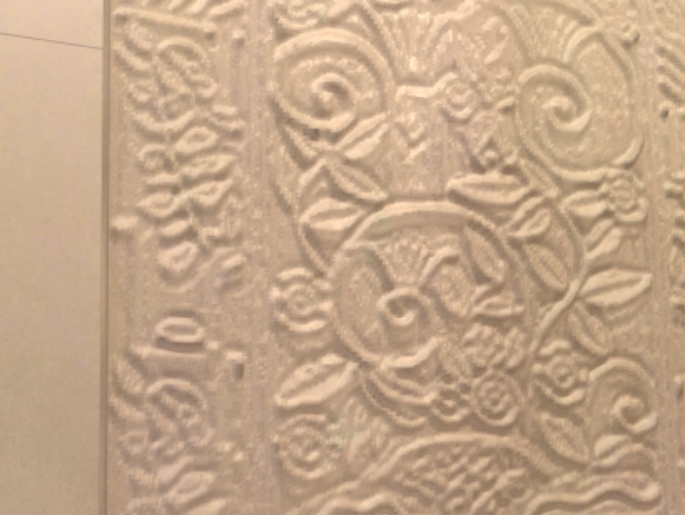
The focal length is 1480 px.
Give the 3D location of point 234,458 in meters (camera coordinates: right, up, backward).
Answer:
(-0.13, -0.24, -1.74)

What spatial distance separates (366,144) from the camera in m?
1.91

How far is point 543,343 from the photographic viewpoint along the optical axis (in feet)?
6.58

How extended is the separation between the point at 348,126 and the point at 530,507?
55 centimetres

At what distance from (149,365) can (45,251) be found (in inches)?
7.1

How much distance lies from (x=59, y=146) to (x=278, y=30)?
351 mm

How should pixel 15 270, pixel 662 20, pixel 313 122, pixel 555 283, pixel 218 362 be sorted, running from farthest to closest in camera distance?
pixel 662 20 → pixel 555 283 → pixel 313 122 → pixel 218 362 → pixel 15 270

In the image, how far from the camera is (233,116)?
181 cm

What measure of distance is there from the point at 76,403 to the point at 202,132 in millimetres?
375

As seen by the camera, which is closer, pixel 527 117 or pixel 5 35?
pixel 5 35

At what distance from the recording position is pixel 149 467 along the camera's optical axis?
168 cm

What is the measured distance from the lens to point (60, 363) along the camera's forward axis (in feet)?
5.31

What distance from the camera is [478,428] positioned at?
1930 mm

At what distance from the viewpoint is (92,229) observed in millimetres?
1664

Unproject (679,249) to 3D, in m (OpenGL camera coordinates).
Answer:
(0.49, 0.01, -2.16)

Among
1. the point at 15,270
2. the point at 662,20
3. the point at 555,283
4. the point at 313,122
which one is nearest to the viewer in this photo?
the point at 15,270

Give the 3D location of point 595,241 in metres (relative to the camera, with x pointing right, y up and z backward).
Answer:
(0.35, 0.02, -2.08)

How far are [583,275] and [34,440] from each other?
0.83 m

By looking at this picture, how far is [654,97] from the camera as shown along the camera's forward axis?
85.8 inches

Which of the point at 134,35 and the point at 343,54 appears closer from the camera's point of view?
the point at 134,35

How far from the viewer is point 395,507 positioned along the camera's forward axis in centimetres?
184

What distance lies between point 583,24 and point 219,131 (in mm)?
621
